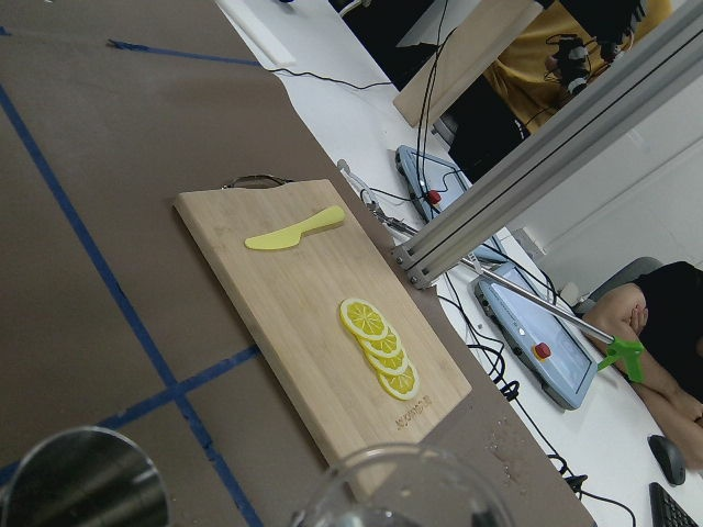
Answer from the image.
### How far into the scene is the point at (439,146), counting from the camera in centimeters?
135.7 centimeters

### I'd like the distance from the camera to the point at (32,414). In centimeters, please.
32.8 centimeters

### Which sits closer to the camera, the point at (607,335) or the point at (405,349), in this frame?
the point at (405,349)

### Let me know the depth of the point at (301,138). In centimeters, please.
73.5 centimeters

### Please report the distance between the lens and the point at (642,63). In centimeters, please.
49.0 centimeters

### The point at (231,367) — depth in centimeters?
44.2 centimeters

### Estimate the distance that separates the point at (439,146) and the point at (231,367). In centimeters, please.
105.5 centimeters

